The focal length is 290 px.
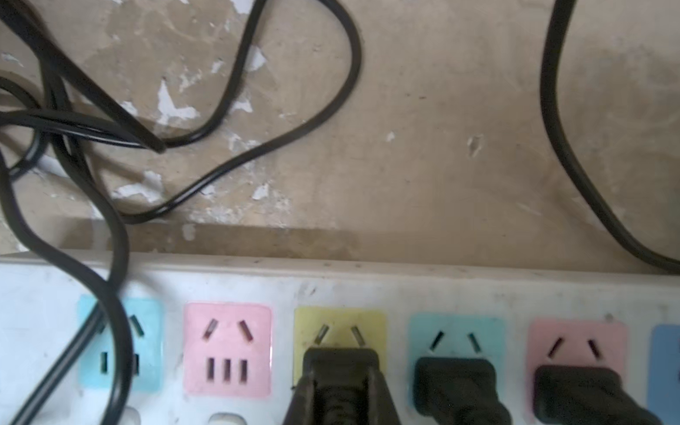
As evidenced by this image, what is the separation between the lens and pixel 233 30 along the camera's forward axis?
141 millimetres

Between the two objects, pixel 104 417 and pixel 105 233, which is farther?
pixel 105 233

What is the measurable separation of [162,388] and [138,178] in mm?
90

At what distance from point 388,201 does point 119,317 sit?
0.11m

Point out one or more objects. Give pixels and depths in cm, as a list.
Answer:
- strip (30, 327): 11.0 cm
- plug (340, 359): 9.5 cm

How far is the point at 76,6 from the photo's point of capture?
5.63 inches

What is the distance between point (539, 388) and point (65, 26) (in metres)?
0.25

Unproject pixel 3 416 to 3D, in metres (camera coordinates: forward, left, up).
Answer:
(0.110, 0.135, -0.076)

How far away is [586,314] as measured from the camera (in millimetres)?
107

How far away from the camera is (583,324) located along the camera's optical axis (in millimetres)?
107

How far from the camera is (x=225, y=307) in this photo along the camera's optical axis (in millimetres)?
108

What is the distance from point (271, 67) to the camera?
5.51 inches

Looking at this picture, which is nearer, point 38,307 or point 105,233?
point 38,307

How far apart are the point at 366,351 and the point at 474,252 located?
0.07 metres

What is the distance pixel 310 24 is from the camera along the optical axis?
14.0cm

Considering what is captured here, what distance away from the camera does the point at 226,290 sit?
0.11m

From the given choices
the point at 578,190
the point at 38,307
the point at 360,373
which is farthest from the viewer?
the point at 578,190

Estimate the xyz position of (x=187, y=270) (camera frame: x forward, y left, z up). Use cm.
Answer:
(11.0, 5.9, -2.1)
